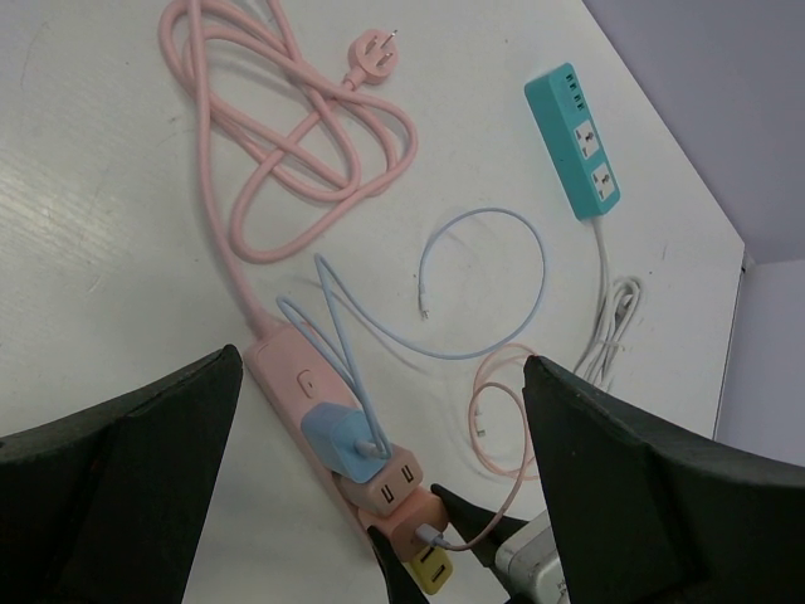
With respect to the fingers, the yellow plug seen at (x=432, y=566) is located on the right.
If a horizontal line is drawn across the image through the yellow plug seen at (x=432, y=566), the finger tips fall above it.
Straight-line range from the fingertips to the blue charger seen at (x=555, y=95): 43.4cm.
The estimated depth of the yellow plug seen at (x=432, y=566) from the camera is 31.6cm.
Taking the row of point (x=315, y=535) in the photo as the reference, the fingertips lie above it.
